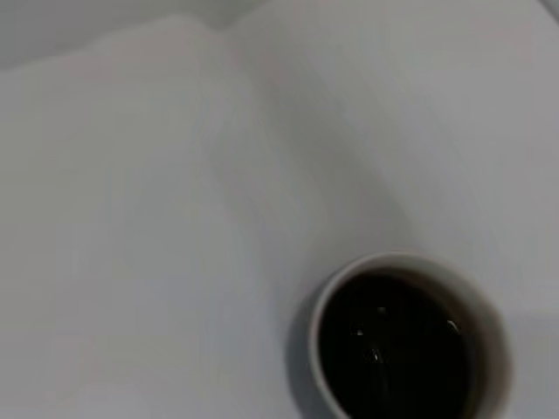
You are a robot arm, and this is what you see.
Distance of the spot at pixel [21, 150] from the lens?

30.9cm

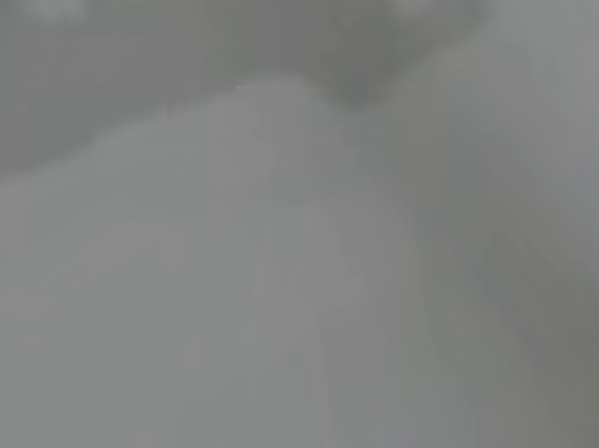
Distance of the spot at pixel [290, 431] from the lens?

34.9cm

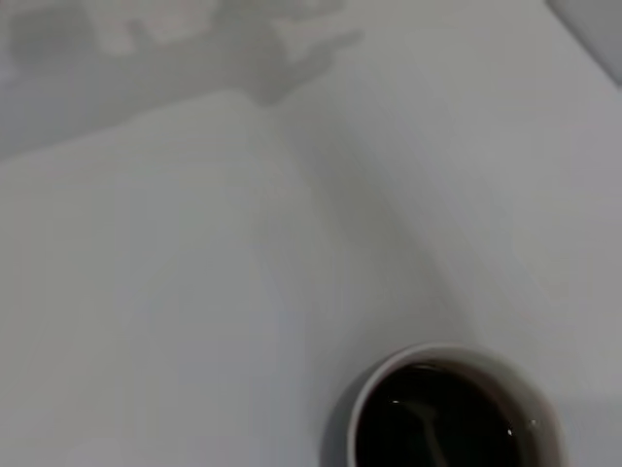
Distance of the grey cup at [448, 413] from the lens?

27.6cm

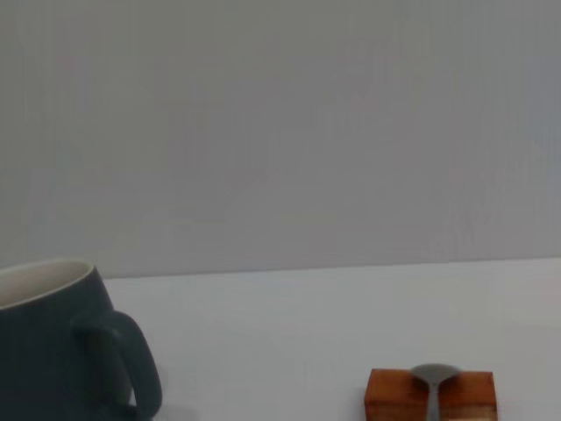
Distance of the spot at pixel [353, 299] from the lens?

43.8cm

